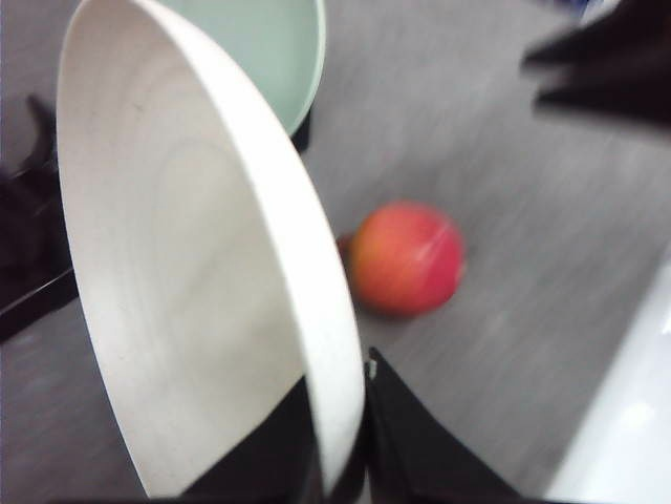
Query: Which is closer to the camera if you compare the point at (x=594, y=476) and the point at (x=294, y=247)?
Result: The point at (x=294, y=247).
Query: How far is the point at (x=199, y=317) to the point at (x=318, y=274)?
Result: 12.3 cm.
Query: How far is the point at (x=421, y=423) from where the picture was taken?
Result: 8.8 cm.
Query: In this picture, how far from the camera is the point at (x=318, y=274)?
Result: 8.2 cm.
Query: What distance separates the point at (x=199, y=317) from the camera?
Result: 19.0 cm.
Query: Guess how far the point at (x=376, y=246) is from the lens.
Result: 31.5 cm.
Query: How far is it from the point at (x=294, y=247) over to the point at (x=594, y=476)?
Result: 31.4 cm.
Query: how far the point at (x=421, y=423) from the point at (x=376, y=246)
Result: 23.0 cm.
